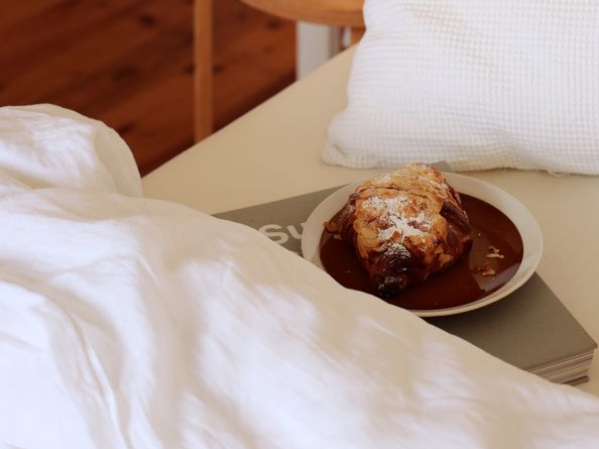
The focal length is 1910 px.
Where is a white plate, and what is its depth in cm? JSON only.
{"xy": [462, 188], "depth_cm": 169.0}
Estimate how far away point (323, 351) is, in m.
1.376
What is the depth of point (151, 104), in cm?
268.2
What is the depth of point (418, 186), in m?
1.613
